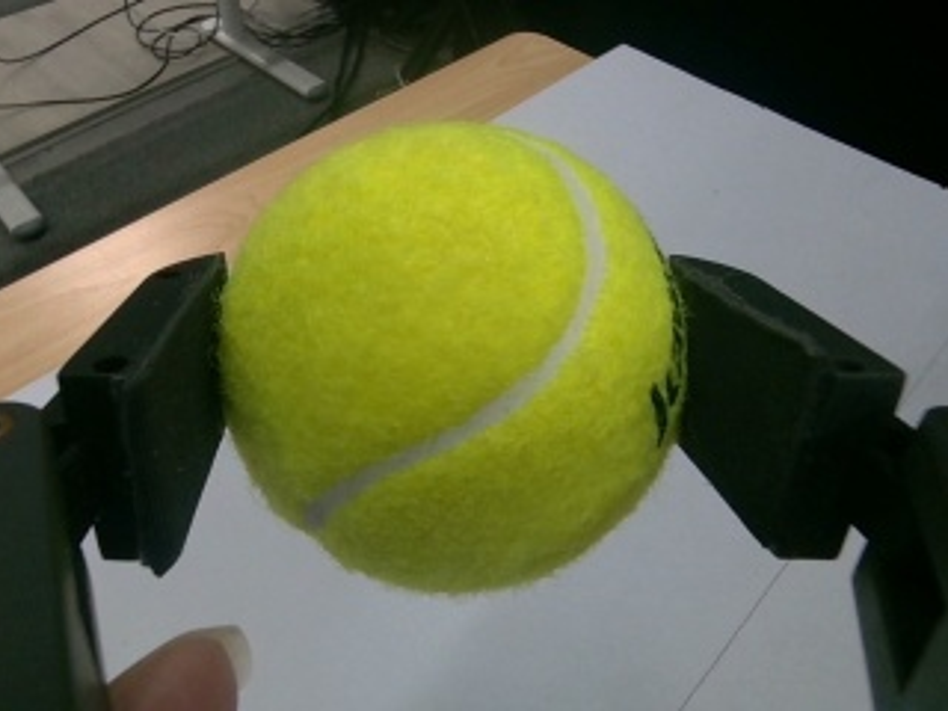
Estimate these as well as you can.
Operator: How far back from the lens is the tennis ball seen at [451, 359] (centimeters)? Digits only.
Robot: 7.9
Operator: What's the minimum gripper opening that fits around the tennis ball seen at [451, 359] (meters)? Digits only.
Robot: 0.068
